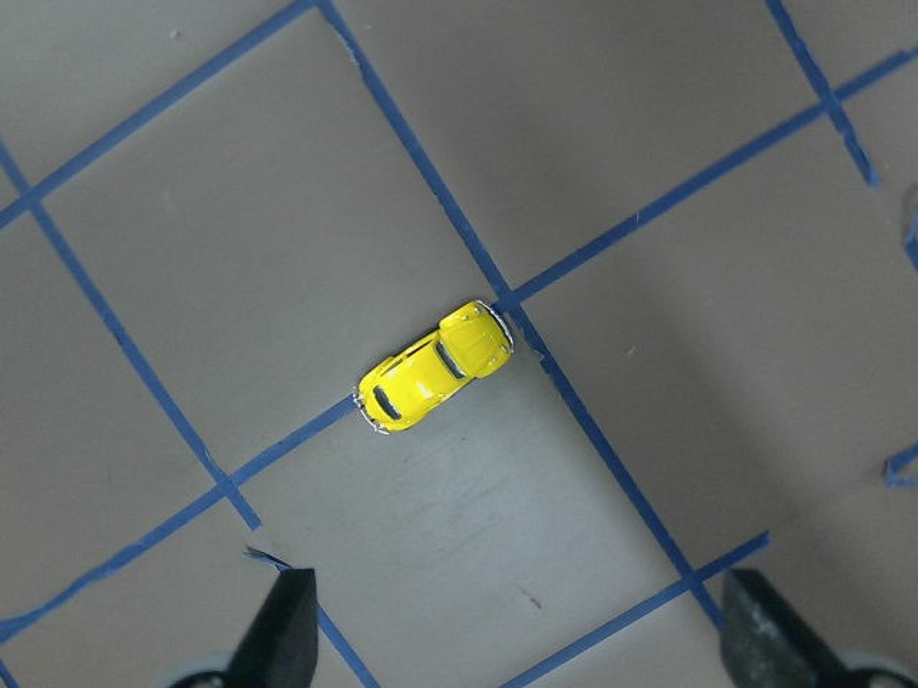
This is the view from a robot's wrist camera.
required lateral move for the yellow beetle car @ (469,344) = left
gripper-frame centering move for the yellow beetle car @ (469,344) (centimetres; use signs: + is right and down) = (-1.0, -2.8)
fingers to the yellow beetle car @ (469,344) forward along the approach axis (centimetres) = 27.2
